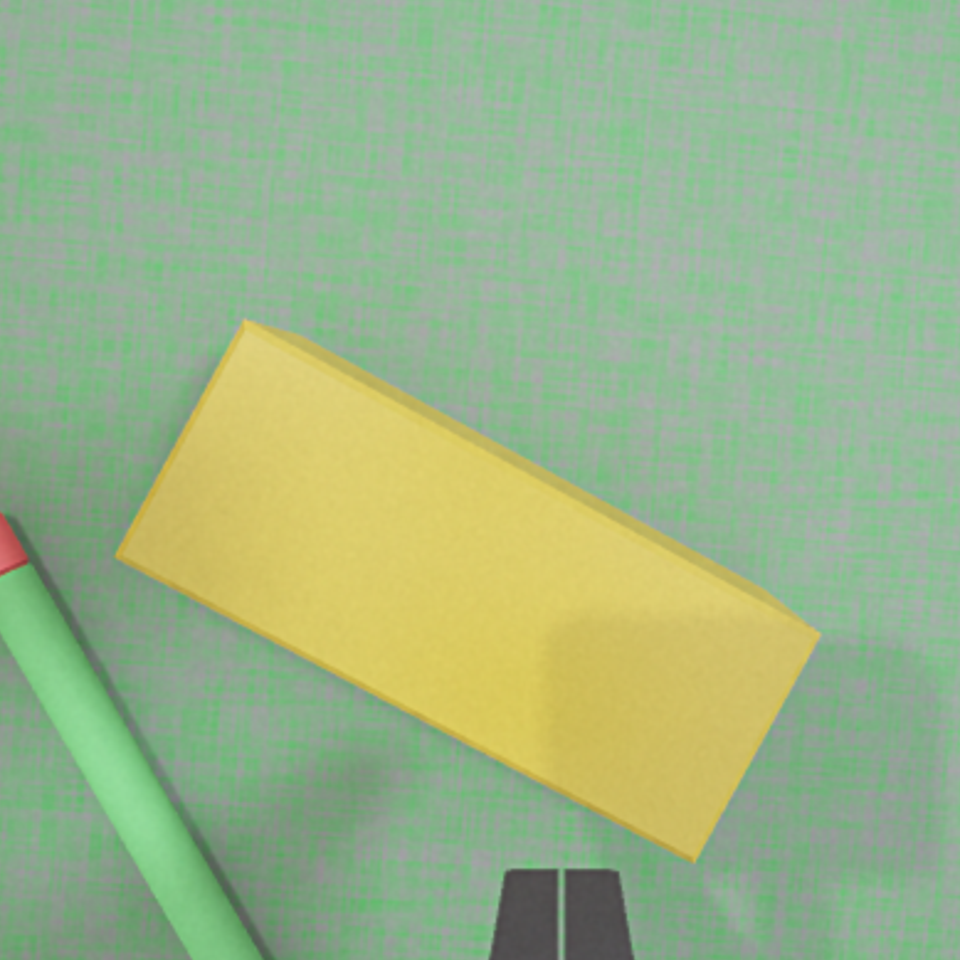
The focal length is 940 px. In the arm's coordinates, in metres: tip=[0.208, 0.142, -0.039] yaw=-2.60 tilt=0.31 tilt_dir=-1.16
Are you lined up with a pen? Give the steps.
Pen: at (114, 768)
Spot straight below the gripper: (552, 770)
Gap right in the image ≈ -0.081 m
Gap up in the image ≈ -0.011 m
Image right, in the arm's axes = (cos(yaw), sin(yaw)) = (cos(-2.60), sin(-2.60)) = (-0.857, -0.516)
Image up, in the arm's axes = (-sin(yaw), cos(yaw)) = (0.516, -0.857)
Move = gap right · image right + gap up · image up = -0.081 · (-0.857, -0.516) + (-0.011) · (0.516, -0.857) = (0.064, 0.051) m
Target = tip + move = (0.208, 0.142) + (0.064, 0.051) = (0.272, 0.193) m
Length of the move = √(0.064² + 0.051²) = 0.082 m
Lined up (within 0.02 m)? 0.082 ≥ 0.02, so no
